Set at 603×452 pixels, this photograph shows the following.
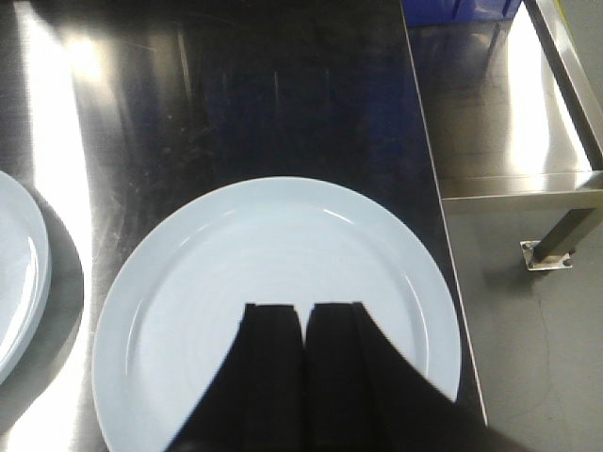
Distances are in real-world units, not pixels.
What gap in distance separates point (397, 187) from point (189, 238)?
5.22 inches

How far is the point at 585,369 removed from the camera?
975 millimetres

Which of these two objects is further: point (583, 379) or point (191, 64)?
point (583, 379)

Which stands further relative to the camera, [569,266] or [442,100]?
[569,266]

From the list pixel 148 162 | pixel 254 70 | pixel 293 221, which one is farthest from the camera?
pixel 254 70

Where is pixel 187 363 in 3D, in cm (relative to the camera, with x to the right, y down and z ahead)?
(-6.1, 7.9, 25.1)

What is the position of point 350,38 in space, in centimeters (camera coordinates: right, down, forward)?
(3.8, -13.9, 37.4)

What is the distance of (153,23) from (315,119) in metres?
0.174

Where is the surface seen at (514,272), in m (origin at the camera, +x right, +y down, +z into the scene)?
(0.492, 0.137, 1.102)

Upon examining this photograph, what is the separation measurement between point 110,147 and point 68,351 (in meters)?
0.142

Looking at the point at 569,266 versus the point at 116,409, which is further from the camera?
the point at 569,266

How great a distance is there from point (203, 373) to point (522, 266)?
1030 millimetres

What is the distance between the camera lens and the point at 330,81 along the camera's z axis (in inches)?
13.85

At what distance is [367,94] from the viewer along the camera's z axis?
34.3 centimetres

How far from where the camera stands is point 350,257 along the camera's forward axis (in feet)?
0.898

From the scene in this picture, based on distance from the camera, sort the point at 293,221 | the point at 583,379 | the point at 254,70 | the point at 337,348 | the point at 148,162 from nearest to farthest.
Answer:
the point at 337,348 → the point at 293,221 → the point at 148,162 → the point at 254,70 → the point at 583,379

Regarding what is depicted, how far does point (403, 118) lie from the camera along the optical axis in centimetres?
33.0

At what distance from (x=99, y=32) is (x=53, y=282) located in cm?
22.3

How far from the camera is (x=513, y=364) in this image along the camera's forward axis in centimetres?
99.3

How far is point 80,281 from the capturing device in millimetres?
281

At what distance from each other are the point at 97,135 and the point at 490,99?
77.3cm

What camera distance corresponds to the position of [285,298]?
0.872 ft

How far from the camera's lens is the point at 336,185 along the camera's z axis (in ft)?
0.916
